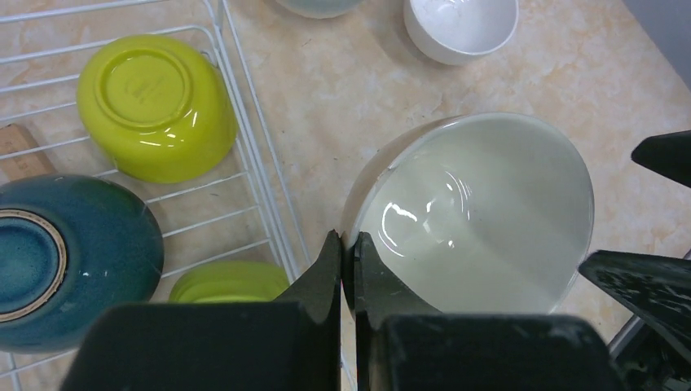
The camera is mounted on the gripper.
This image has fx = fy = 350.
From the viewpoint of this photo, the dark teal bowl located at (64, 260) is 0.195 meters away.
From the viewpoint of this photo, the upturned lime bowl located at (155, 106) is 0.237 meters away.
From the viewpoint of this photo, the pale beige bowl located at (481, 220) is 0.189 meters away.
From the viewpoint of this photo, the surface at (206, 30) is 0.323 meters away.
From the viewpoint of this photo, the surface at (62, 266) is 0.194 meters away.
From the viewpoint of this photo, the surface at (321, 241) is 0.320 meters away.
